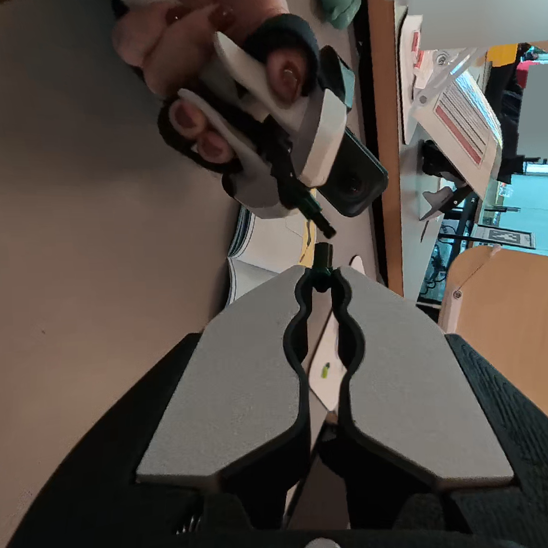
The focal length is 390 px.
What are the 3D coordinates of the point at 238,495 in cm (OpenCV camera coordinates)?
(-0.5, 3.8, 6.6)

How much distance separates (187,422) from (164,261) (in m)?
0.213

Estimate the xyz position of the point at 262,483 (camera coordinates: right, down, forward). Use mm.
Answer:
(-2, 38, 68)

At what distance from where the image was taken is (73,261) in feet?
0.734

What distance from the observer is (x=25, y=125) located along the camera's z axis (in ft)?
0.642

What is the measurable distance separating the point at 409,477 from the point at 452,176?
0.771 meters

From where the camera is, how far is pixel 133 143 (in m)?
0.244

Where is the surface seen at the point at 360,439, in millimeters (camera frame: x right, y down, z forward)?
(16, 30, 67)

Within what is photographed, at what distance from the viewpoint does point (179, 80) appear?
19.6 centimetres

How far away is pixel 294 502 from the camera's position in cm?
61.9

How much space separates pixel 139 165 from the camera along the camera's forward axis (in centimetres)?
24.9

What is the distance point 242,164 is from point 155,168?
0.309ft

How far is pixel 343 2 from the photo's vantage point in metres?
0.383

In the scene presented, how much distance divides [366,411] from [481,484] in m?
0.023

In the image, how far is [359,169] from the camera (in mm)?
270

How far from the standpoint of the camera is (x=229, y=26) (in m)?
0.192
